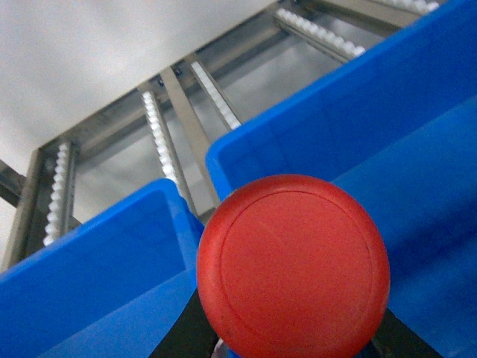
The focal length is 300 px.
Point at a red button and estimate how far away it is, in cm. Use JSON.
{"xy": [292, 264], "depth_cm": 5.8}
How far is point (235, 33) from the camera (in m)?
0.896
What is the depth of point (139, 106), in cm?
91.6
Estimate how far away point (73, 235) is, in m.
0.322
